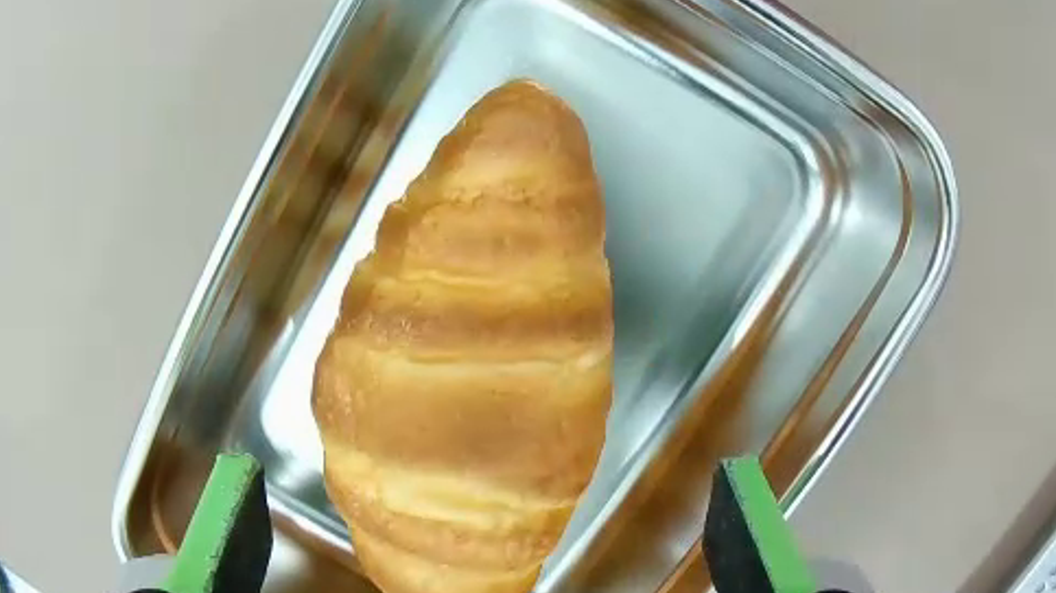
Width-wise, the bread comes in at 2.5 in.
